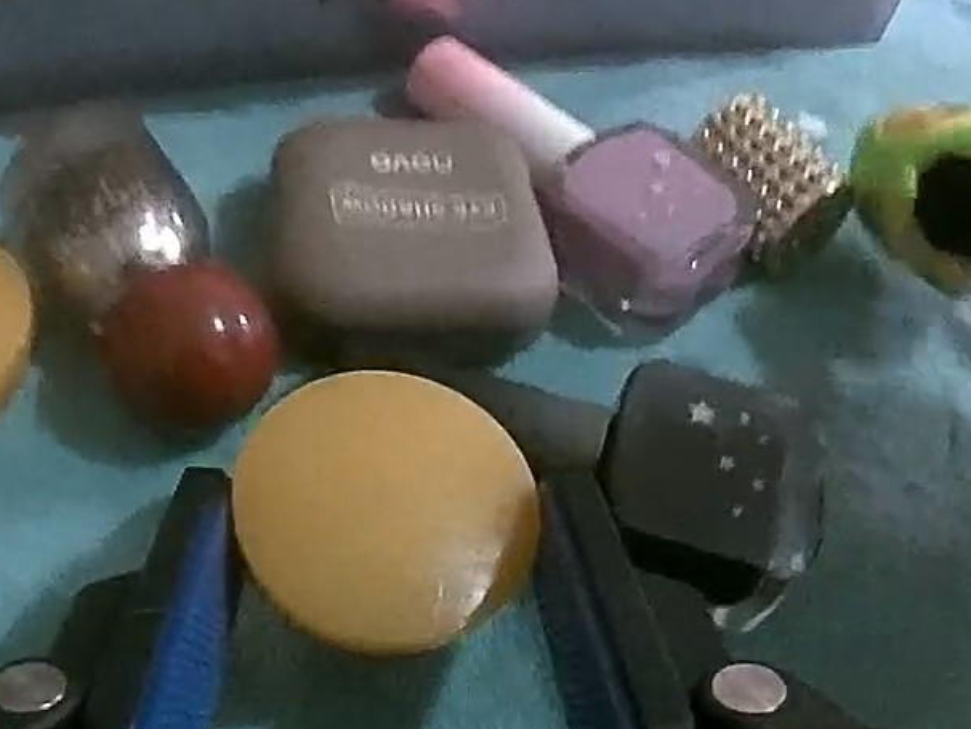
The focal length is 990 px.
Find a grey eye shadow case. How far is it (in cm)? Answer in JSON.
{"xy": [410, 233], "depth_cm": 16.4}
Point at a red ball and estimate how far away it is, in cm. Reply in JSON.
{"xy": [189, 334], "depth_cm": 14.1}
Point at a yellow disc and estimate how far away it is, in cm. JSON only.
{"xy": [385, 508], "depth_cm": 11.3}
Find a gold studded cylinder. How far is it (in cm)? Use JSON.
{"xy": [803, 197], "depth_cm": 18.2}
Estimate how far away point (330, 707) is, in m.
0.124
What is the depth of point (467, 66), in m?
0.203
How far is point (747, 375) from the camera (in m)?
0.174
